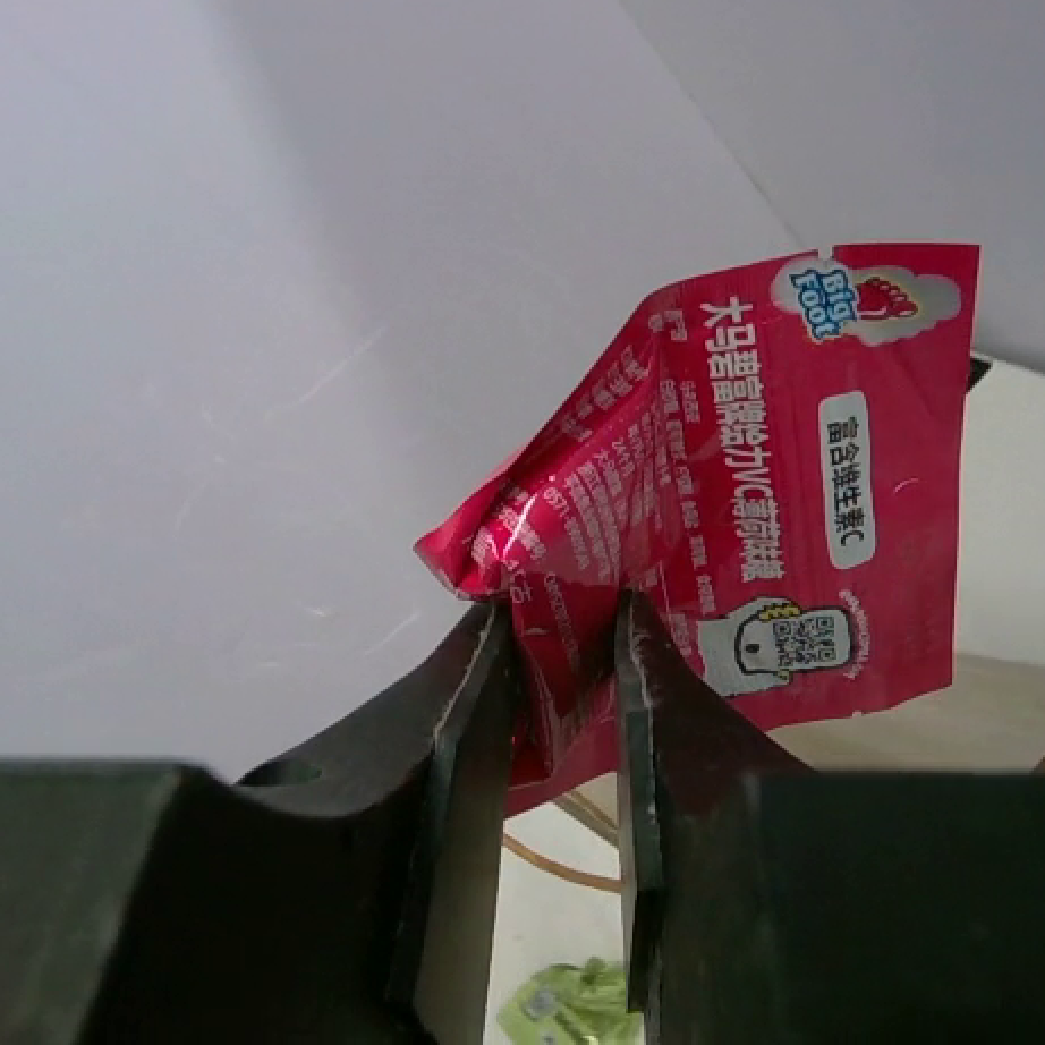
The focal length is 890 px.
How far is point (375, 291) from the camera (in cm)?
64.2
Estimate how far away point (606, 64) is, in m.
0.643
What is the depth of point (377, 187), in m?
0.617
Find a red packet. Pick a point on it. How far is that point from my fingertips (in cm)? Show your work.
Where the fingertips would meet: pixel (570, 613), depth ≈ 14.9 cm
Red packet: pixel (751, 465), depth ≈ 13.1 cm
Ahead = object depth - fingertip depth = 13.1 - 14.9 = -1.8 cm
Right of the fingertips ≈ 2.7 cm
Down from the fingertips ≈ -2.4 cm
Straight-line distance = √(ahead² + right² + down²) = √((-1.8)² + 2.7² + (-2.4)²) = 4.0 cm
